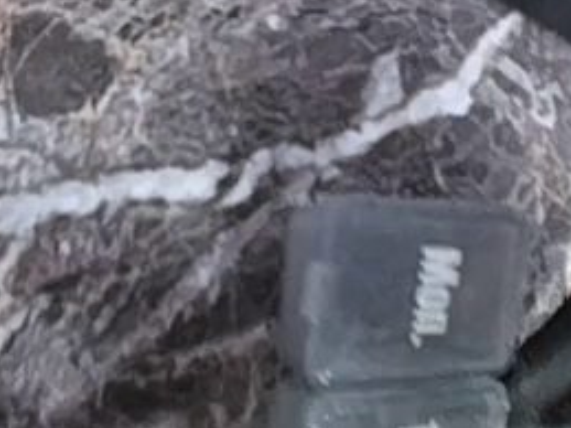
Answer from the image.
Roughly how far is point <84, 5> from point <56, 318> in the actual scene? Roughly is fine. Spell it out. -> Five centimetres
What's the camera depth reading for point <84, 5>? Roughly is fine. Spell it out. -> Eleven centimetres
Along the viewing direction, how far away is point <283, 193>? Roughly is fine. Spell it out. -> Thirteen centimetres
Depth of point <56, 318> from the viewer? Roughly is fine. Spell it out. -> Eleven centimetres
For my depth test, please say which of point <14, 186> and point <492, 87> is the farther object. -> Point <492, 87>
How far away from the viewer does point <102, 73> sit? Roughly is fine. Spell it out. -> Eleven centimetres
what depth is point <298, 349> at
Roughly is fine. Spell it out. -> Eleven centimetres
